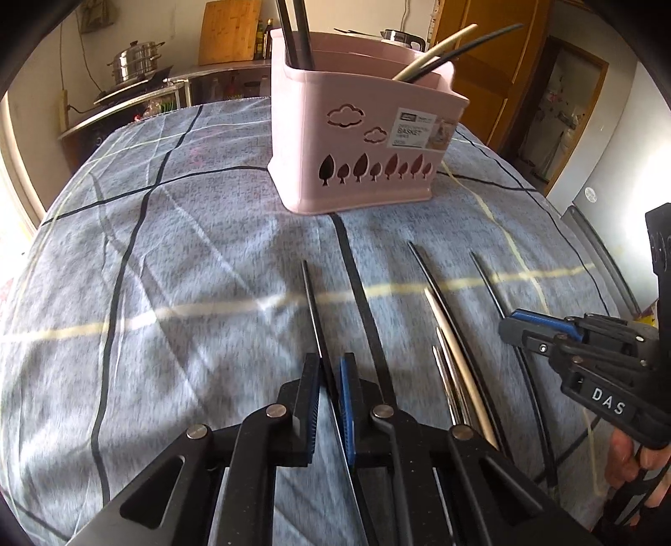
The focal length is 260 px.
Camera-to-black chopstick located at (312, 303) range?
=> 147mm
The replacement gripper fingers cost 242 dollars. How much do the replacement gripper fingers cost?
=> 242 dollars
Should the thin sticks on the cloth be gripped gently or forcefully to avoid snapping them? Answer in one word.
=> Gently
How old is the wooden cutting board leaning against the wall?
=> Can't tell from the photo
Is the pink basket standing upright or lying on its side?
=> The pink basket is standing upright.
